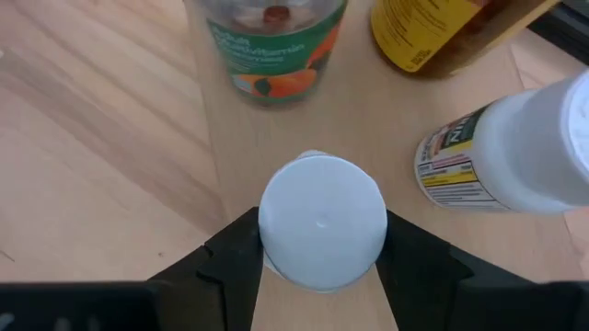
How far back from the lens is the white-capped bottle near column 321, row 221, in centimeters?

8.9

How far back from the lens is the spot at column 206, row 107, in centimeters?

18.0

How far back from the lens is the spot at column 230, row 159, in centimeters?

17.6

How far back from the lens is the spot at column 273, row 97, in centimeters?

16.0

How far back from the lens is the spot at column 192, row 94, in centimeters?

22.5

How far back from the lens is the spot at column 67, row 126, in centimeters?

22.0

